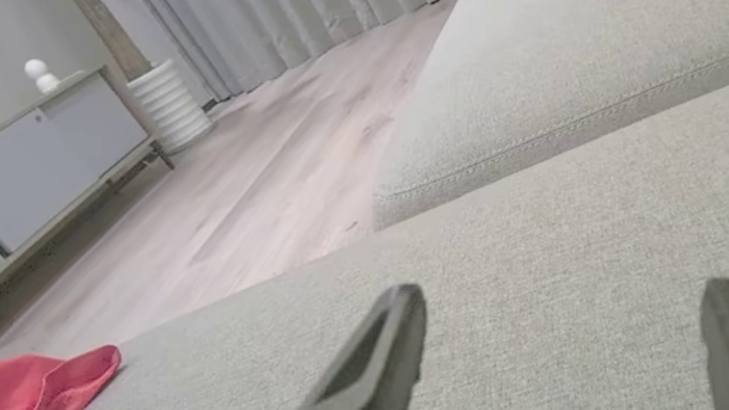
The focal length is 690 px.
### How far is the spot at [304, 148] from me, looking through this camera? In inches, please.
97.0 in.

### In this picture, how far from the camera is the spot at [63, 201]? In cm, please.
279.8 cm.

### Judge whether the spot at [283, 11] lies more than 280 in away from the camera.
No.

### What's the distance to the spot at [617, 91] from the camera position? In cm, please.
55.9 cm.

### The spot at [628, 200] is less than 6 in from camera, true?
No.

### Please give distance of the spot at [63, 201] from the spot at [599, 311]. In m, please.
2.775 m.

